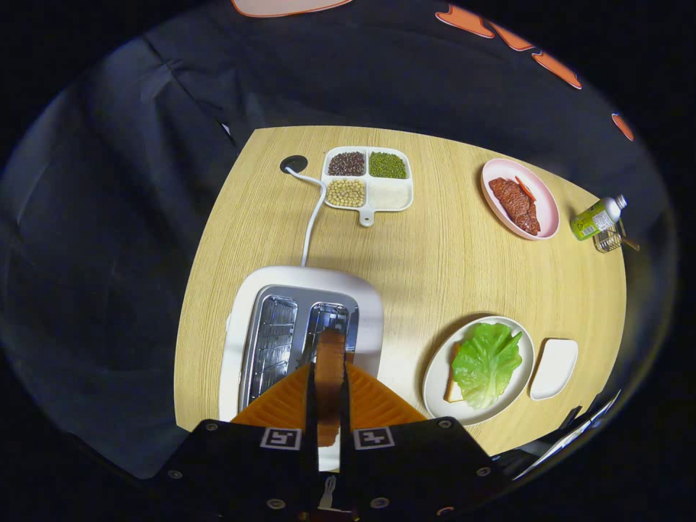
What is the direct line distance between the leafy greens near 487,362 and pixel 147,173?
101.2 cm
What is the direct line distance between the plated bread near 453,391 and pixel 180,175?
97.6 cm
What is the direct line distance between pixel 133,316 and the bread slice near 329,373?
74.6 cm
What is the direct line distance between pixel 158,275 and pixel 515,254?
98.6 cm
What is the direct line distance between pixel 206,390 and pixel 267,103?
91.0 cm
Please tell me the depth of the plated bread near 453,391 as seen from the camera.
27.2 cm
